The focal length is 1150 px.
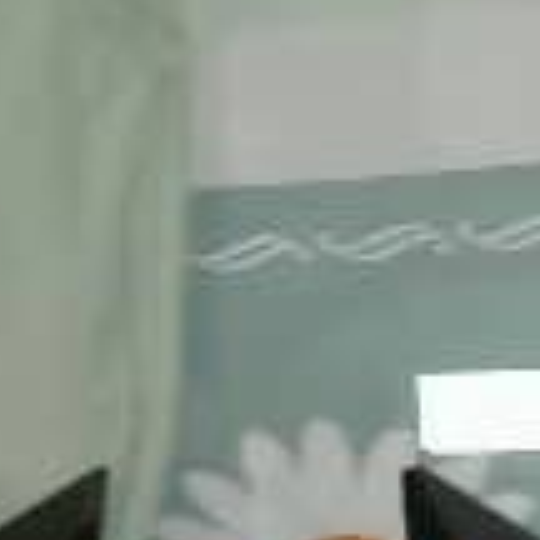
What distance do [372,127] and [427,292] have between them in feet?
0.177

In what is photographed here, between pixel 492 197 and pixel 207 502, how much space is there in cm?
13.2

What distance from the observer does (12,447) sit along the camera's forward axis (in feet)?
1.149

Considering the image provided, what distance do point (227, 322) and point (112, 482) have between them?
0.226 ft

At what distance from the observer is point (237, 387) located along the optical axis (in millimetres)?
343

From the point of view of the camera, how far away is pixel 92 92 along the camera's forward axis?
295mm

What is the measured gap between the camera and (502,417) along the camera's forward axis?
35.4cm

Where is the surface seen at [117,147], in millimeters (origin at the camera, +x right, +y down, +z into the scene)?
(-40, -33, 303)

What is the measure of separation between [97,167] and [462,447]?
14.5cm

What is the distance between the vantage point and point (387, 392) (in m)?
0.346

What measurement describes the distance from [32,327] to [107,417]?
0.038 m

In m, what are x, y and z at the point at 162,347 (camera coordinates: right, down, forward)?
(-0.031, 0.023, 0.335)

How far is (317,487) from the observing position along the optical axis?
36.2 centimetres

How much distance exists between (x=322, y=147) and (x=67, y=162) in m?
0.068

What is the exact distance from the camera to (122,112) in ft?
0.980

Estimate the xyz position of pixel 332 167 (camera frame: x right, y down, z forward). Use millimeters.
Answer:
(17, -28, 310)

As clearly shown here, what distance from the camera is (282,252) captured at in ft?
1.055

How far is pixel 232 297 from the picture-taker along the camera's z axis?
32.8 cm
